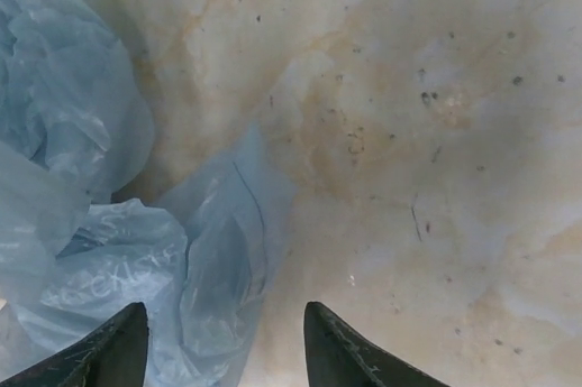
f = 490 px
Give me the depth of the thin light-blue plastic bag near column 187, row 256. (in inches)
7.0 in
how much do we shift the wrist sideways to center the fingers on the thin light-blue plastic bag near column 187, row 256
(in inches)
left: 0.6 in
